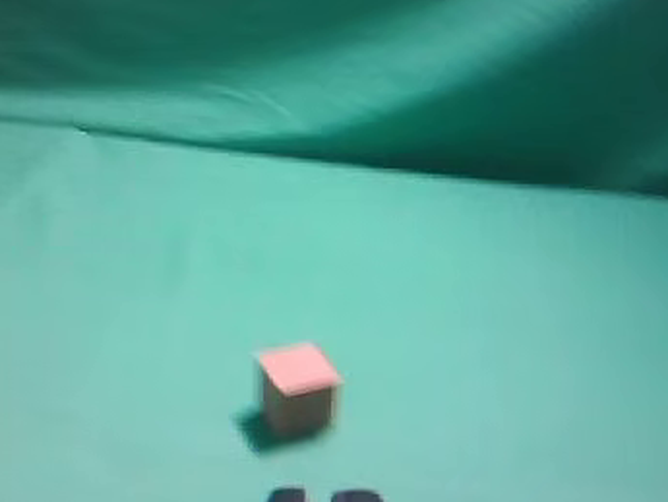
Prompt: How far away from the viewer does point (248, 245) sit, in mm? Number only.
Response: 613

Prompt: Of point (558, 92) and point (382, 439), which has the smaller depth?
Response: point (382, 439)

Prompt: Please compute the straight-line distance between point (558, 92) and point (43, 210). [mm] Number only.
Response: 378

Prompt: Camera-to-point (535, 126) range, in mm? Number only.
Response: 720

